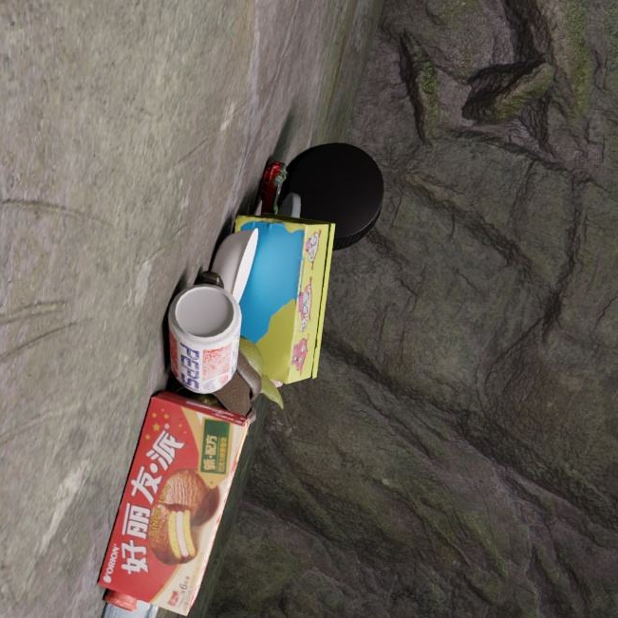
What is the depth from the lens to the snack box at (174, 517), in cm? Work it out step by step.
Edges: (196, 401), (131, 610)
Actual size parallel to the image plane ~ 25.6 cm
Size in pixels = sqrt((196 - 131)**2 + (610 - 401)**2) = 219 px
Focal length ~ 870 px
Depth = focal length * actual size / size in pixels = 870 * 25.6 / 219 = 101.7 cm
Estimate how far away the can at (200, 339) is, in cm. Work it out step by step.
Edges: (204, 284), (204, 394)
Actual size parallel to the image plane ~ 12.3 cm
Size in pixels = 394 - 284 = 110 px
Depth = focal length * actual size / size in pixels = 870 * 12.3 / 110 = 97.3 cm
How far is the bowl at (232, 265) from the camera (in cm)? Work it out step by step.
Edges: (254, 229), (236, 299)
Actual size parallel to the image plane ~ 9.3 cm
Size in pixels = sqrt((254 - 236)**2 + (299 - 229)**2) = 72 px
Depth = focal length * actual size / size in pixels = 870 * 9.3 / 72 = 112.4 cm
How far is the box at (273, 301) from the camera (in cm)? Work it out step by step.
Edges: (287, 217), (273, 381)
Actual size parallel to the image plane ~ 22.6 cm
Size in pixels = sqrt((287 - 273)**2 + (381 - 217)**2) = 165 px
Depth = focal length * actual size / size in pixels = 870 * 22.6 / 165 = 119.2 cm
